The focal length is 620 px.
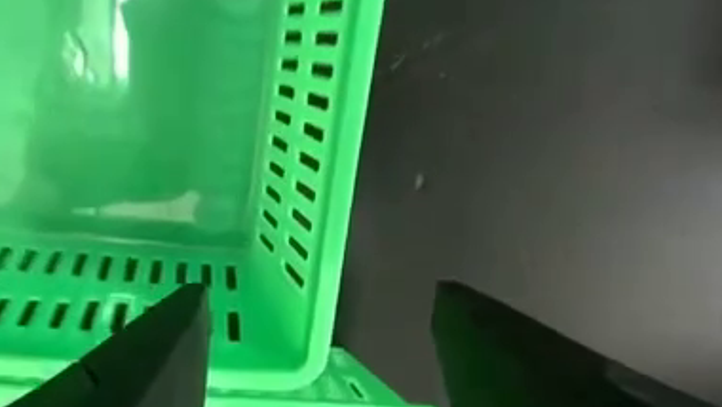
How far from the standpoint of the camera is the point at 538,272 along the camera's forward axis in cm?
21.2

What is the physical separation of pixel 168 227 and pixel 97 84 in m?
0.045

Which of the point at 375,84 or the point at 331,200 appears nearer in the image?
the point at 331,200

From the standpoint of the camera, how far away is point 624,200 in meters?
0.213

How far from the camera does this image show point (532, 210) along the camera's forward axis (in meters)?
0.207

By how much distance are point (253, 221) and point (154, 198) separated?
0.030 metres

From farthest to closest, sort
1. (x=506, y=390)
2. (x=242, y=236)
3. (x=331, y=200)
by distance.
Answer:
(x=242, y=236)
(x=331, y=200)
(x=506, y=390)

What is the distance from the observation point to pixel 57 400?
0.203 feet

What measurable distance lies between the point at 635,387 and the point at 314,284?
0.073 metres

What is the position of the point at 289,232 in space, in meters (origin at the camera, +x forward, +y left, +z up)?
(0.152, 0.018, -0.007)

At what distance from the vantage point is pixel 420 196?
0.646 feet

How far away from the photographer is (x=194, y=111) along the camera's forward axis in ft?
0.574

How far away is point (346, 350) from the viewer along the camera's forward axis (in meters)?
0.204

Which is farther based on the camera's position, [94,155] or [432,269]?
[432,269]

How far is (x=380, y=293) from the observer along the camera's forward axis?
0.202 metres

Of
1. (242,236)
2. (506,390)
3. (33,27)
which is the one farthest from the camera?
(242,236)

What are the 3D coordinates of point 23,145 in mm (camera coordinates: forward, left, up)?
(166, 95, 16)

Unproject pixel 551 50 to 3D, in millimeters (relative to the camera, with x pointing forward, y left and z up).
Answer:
(195, -56, 45)

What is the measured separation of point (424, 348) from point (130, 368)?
0.150 m

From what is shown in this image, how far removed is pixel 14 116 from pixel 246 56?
6.7 cm

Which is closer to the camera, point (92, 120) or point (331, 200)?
point (331, 200)

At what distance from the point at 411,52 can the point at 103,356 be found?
5.37 inches

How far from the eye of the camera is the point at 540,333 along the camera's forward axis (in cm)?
9.0
